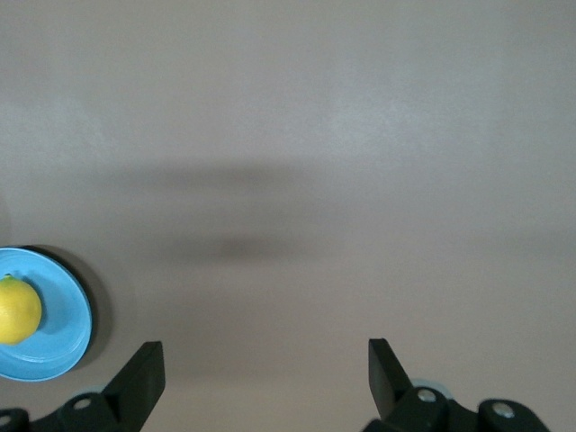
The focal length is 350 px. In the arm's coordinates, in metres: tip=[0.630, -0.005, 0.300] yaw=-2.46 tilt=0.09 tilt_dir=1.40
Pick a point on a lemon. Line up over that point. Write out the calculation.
Lemon: at (21, 306)
Spot straight below the gripper: (295, 222)
Gap right in the picture ~ -0.353 m
Gap up in the picture ~ -0.100 m
Picture right, in the arm's axes = (cos(yaw), sin(yaw)) = (cos(-2.46), sin(-2.46)) = (-0.777, -0.630)
Picture up, in the arm's axes = (-sin(yaw), cos(yaw)) = (0.630, -0.777)
Move = gap right * picture right + gap up * picture up = -0.353 * (-0.777, -0.630) + (-0.100) * (0.630, -0.777) = (0.211, 0.300) m
New position = tip + move = (0.630, -0.005) + (0.211, 0.300) = (0.841, 0.295) m
Length of the move = sqrt(0.211**2 + 0.300**2) = 0.367 m
Lined up before the move (within 0.02 m)? 0.367 >= 0.02, so no
